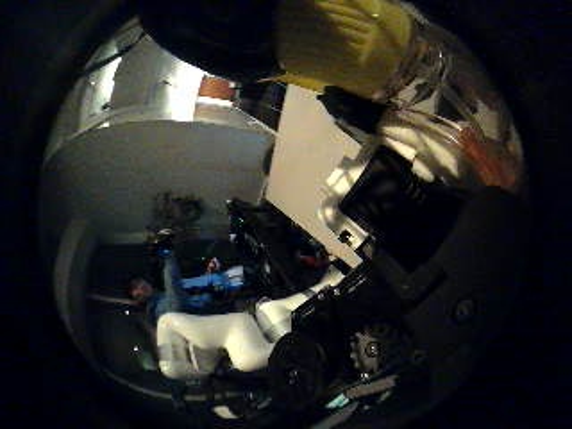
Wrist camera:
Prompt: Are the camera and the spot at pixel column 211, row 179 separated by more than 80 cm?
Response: Yes.

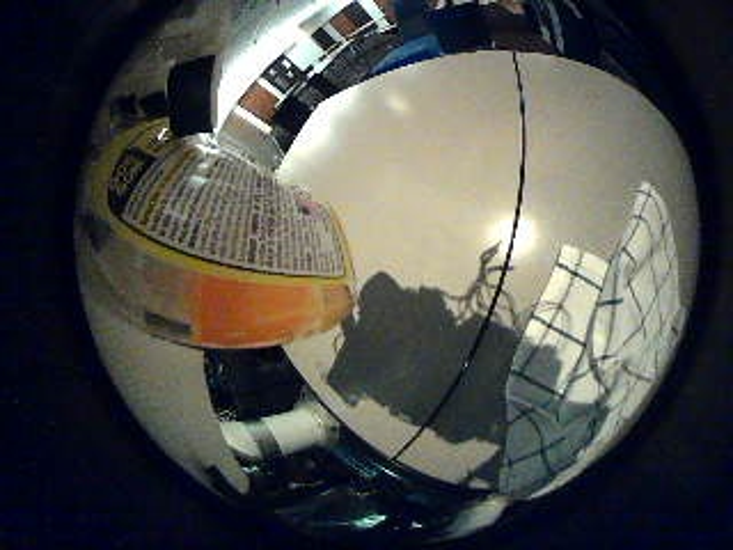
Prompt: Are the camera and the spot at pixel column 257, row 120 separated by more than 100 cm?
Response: Yes.

